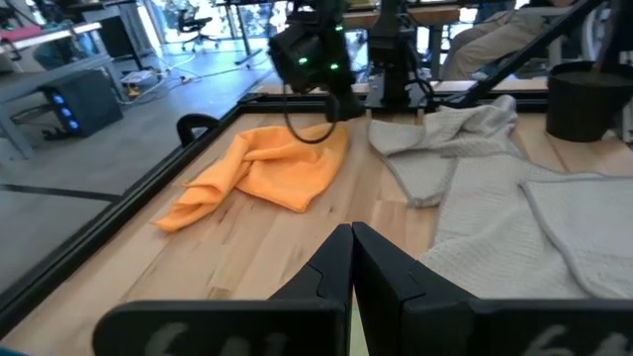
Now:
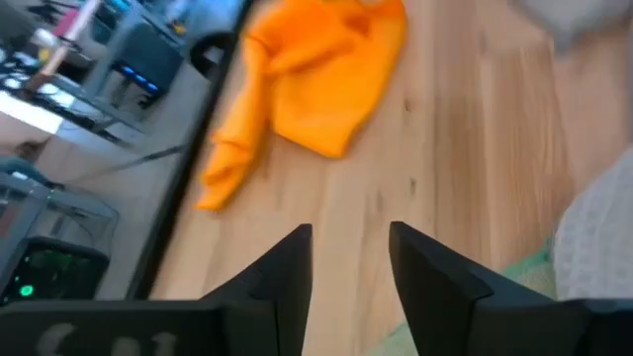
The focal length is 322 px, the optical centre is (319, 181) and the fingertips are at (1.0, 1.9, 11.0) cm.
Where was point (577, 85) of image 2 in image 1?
[416, 226]
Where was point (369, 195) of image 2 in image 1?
[296, 246]
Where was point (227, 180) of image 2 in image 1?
[193, 212]
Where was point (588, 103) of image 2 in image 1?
[417, 234]
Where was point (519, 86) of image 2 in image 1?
[391, 218]
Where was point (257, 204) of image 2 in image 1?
[205, 237]
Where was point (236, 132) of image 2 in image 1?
[219, 182]
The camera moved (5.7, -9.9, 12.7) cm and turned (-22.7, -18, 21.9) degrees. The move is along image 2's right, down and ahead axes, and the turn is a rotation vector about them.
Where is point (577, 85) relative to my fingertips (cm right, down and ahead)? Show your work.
In image 1: (416, 226)
Lens distortion: small
Corrected for the turn = (416, 226) rotated by (22.7, 18, -21.9) degrees = (535, 23)
Parallax in y = 23 − 85 = -62 px
Pixels from centre = 23 − 181 = -158 px
Depth = (focal length × move down − pixels from centre × move ahead) ÷ parallax = (322 × (-9.9) − (-158) × 12.7) ÷ (-62) = (-3187.8 − (-2006.6)) ÷ (-62) = -1181.2 ÷ (-62) = 19.1 cm
Right of the camera ≈ 15.5 cm
Down from the camera ≈ -5.7 cm
Offset = (right, down, depth) − fingertips = (15.5, -5.7, 19.1) − (1.0, 1.9, 11.0) = (14.5, -7.6, 8.1) cm
Between the fingers? no
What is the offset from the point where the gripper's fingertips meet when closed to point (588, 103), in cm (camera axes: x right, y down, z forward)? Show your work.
In image 1: (417, 234)
Lens distortion: small
Corrected for the turn = (417, 234) rotated by (22.7, 18, -21.9) degrees = (539, 32)
Parallax in y = 32 − 103 = -71 px
Pixels from centre = 32 − 181 = -149 px
Depth = (focal length × move down − pixels from centre × move ahead) ÷ parallax = (322 × (-9.9) − (-149) × 12.7) ÷ (-71) = (-3187.8 − (-1892.3)) ÷ (-71) = -1295.5 ÷ (-71) = 18.2 cm
Right of the camera ≈ 15.5 cm
Down from the camera ≈ -4.5 cm
Offset = (right, down, depth) − fingertips = (15.5, -4.5, 18.2) − (1.0, 1.9, 11.0) = (14.5, -6.4, 7.2) cm
Between the fingers? no
